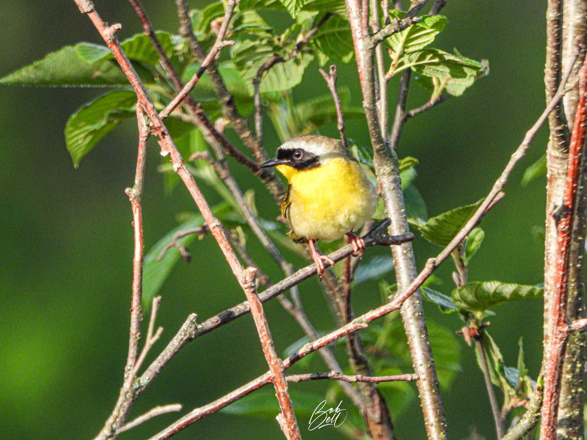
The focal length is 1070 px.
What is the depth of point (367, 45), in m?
0.517
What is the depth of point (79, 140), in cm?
65.0
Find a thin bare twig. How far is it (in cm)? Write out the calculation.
Position in the image: (264, 297)
Edges: (138, 388), (410, 233)
Apparent size = sqrt((410 - 138)**2 + (388 - 233)**2) = 313 px
Physical size ~ 14.8 cm
Depth = focal length * physical size / apparent size = 1070 * 14.8 / 313 = 50.6 cm
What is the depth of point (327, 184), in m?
0.757
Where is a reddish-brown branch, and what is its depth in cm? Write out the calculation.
Position in the image: (349, 377)
Edges: (286, 376), (417, 378)
Apparent size = sqrt((417 - 286)**2 + (378 - 376)**2) = 131 px
Physical size ~ 6.0 cm
Depth = focal length * physical size / apparent size = 1070 * 6.0 / 131 = 49.0 cm
